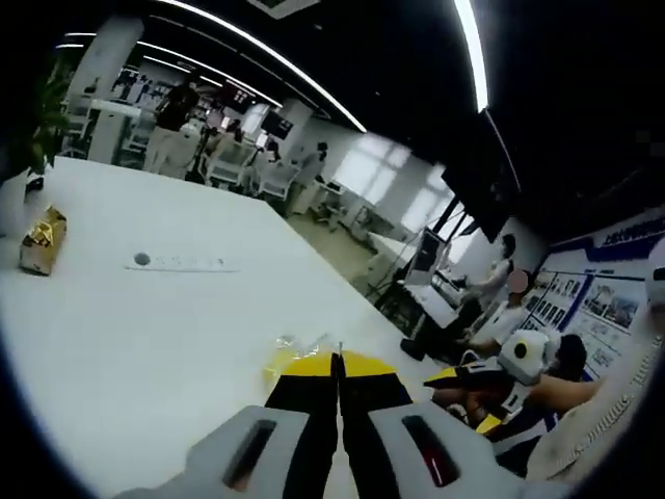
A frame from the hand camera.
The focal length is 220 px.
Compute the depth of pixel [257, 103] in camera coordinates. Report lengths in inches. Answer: Roughly 183.5 inches.
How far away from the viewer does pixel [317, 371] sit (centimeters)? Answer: Roughly 8.6 centimeters from the viewpoint.
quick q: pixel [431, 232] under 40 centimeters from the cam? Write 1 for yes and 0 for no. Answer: 0
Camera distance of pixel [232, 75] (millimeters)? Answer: Depth: 3682 millimeters.
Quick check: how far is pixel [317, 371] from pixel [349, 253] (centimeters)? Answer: Best guess: 395.8 centimeters.
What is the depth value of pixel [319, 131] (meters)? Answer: Somewhere near 5.678 meters.
